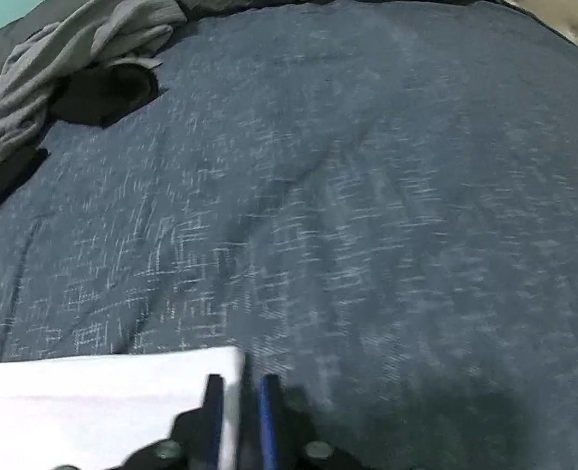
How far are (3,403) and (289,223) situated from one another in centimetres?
19.7

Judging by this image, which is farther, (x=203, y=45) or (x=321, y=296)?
(x=203, y=45)

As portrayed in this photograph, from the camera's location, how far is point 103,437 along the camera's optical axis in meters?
0.114

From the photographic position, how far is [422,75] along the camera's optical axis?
312 millimetres

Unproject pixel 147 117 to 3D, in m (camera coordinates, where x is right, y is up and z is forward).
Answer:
(-0.135, 0.124, 0.303)

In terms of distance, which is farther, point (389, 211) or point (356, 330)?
point (389, 211)

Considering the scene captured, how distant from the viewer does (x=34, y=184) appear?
10.40 inches

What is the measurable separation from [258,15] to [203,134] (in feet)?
1.370

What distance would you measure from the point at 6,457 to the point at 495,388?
25.0cm

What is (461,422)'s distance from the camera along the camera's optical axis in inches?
4.46

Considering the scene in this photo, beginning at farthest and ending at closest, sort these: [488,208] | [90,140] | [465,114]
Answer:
[90,140]
[465,114]
[488,208]

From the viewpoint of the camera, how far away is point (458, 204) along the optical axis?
0.189 meters

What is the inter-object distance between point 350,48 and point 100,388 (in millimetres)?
426

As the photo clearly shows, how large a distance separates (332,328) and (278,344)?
2.5 cm

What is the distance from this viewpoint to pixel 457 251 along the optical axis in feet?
0.549

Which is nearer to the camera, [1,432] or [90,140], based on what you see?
[1,432]

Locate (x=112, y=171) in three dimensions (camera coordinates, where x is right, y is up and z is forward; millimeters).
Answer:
(-142, 58, 249)

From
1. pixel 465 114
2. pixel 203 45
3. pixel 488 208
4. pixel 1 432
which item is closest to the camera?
pixel 1 432

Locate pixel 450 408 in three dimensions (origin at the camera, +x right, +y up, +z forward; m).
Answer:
(0.072, -0.068, 0.118)

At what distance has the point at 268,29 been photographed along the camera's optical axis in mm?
456

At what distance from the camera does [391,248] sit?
0.172 m

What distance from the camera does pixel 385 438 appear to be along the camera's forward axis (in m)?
0.113

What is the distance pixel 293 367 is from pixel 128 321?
0.089 m
